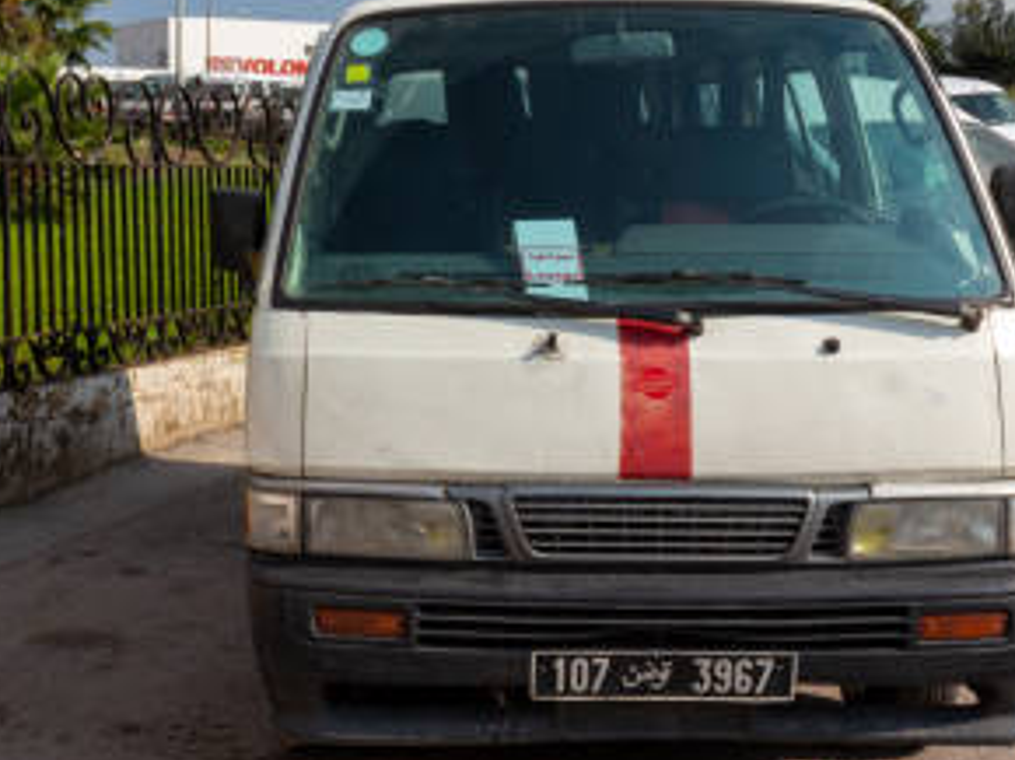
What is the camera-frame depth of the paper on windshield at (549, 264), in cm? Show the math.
Edges: (549, 218), (549, 296)
Actual size parallel to the image plane ≈ 19.0 cm
Apparent size = 296 - 218 = 78 px
Focal length ≈ 1880 px
Depth = focal length × actual size / apparent size = 1880 × 19.0 / 78 = 457.9 cm
